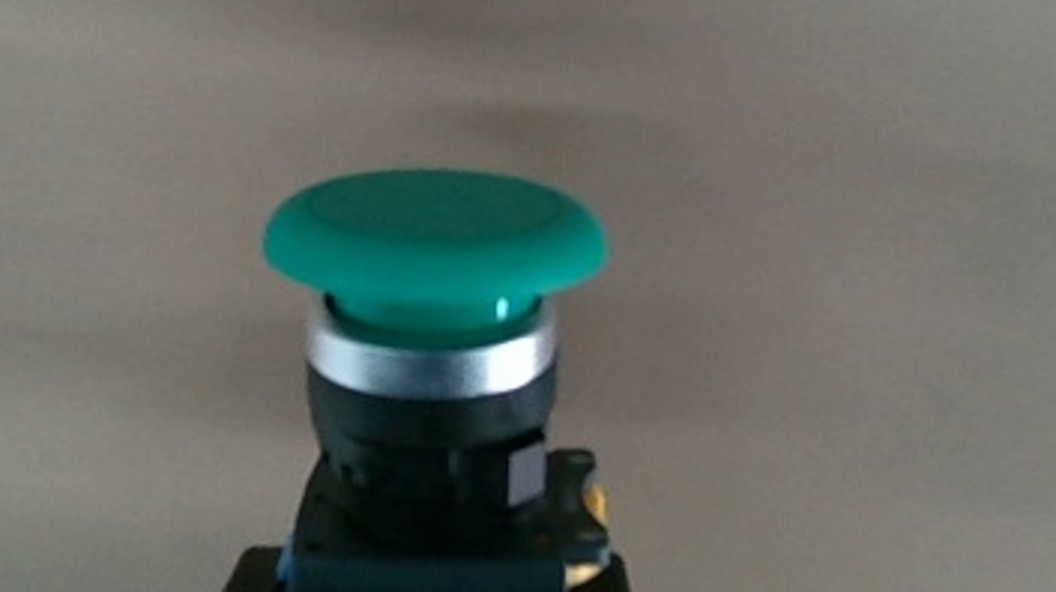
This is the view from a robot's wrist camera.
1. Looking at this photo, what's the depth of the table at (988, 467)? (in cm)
The camera is 26.3 centimeters from the table at (988, 467).
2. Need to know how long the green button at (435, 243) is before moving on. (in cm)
Probably 4.1 centimeters.
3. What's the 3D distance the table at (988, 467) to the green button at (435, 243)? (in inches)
Roughly 7.2 inches in a straight line.
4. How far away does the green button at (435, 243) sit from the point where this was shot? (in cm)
The camera is 13.5 centimeters from the green button at (435, 243).
